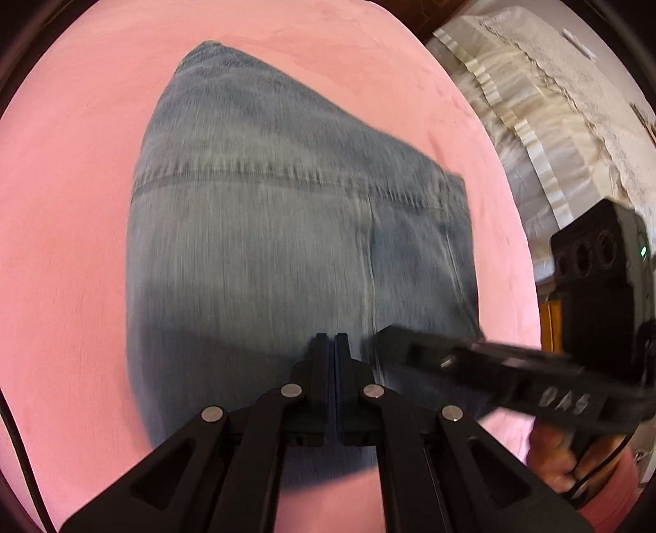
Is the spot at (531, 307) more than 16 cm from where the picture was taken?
yep

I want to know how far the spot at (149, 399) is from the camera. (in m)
0.104 m

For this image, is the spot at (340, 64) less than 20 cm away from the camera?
nope

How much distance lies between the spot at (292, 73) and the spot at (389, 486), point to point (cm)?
37.3 cm

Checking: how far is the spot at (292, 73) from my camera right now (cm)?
24.4 cm

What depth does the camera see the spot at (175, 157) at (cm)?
12.1 cm

